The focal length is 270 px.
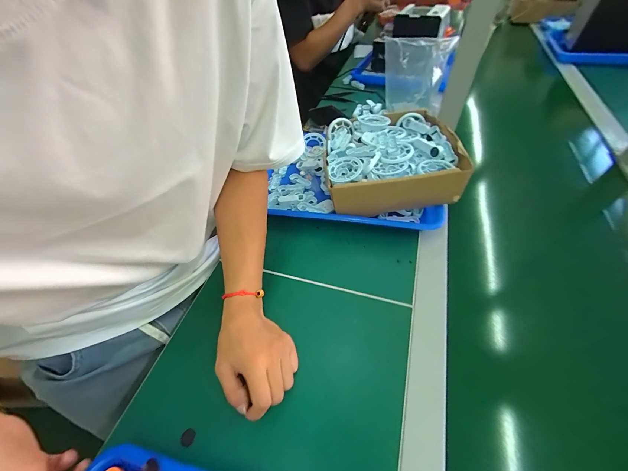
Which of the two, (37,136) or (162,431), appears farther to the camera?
(162,431)

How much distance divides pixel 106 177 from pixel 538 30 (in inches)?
49.69

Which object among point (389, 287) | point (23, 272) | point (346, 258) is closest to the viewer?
point (23, 272)

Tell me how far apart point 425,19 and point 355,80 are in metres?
0.219

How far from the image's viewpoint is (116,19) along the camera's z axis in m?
0.147

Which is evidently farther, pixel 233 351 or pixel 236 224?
pixel 236 224

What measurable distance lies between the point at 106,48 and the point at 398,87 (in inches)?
20.97

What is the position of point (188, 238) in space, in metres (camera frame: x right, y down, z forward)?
(-0.140, 0.003, 0.298)

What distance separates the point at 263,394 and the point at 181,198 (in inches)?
8.23

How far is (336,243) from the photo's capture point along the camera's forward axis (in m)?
0.446

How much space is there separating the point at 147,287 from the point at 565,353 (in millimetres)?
1275

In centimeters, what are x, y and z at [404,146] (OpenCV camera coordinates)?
(15.2, -14.8, 44.5)

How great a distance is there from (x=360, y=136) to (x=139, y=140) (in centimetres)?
37.2

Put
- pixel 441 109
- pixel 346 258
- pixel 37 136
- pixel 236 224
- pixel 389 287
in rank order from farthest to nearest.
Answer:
pixel 441 109, pixel 346 258, pixel 389 287, pixel 236 224, pixel 37 136

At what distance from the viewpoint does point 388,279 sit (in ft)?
1.286

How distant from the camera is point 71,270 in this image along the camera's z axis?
226 millimetres

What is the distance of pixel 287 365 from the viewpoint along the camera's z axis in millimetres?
299

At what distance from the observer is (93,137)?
0.167m

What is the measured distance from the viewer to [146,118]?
0.593ft

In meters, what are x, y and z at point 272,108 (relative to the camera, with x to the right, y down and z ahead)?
(-0.043, -0.133, 0.279)

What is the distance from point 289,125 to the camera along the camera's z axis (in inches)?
12.64

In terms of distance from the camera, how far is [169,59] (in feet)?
0.567

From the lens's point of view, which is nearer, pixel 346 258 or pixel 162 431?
pixel 162 431
